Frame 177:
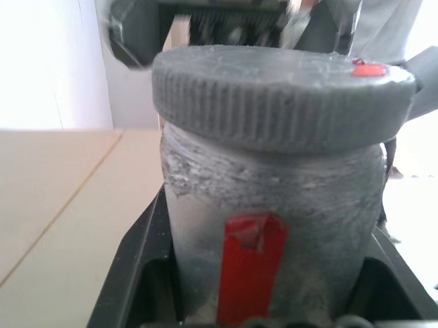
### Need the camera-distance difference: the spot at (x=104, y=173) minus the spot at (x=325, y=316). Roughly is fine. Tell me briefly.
Estimated 400 millimeters.

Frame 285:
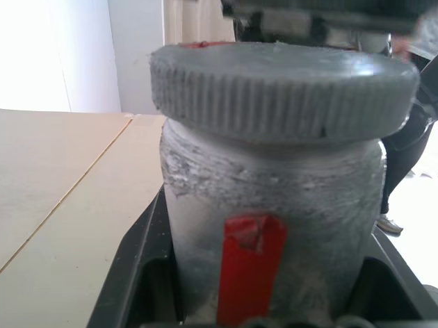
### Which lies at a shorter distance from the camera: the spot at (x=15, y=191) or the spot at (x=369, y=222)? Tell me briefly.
The spot at (x=369, y=222).

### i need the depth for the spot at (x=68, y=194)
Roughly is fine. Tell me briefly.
The depth is 385 millimeters.

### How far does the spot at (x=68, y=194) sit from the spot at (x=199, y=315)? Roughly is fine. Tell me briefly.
My estimate is 384 millimeters.

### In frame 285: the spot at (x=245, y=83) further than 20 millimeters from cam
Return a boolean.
True

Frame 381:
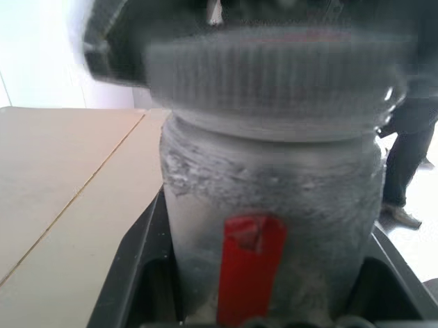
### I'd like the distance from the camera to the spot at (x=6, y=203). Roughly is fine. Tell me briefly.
I'd say 364 millimeters.

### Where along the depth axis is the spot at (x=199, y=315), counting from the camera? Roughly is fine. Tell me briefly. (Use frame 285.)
Its depth is about 63 millimeters.

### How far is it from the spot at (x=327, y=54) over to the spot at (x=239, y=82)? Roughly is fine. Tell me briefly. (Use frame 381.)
It comes to 17 millimeters.

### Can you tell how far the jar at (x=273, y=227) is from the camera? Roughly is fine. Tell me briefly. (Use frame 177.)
Close to 57 millimeters.

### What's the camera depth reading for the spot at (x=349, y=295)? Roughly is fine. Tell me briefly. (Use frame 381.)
63 millimeters, roughly.

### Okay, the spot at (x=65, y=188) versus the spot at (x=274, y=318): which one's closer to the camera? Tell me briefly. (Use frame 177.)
It looks like the spot at (x=274, y=318) is nearer.

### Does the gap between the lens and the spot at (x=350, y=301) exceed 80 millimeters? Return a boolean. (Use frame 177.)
False

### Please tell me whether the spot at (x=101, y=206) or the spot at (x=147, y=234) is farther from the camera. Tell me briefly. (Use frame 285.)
The spot at (x=101, y=206), by depth.

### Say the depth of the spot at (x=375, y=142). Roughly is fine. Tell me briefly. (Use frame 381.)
61 millimeters.

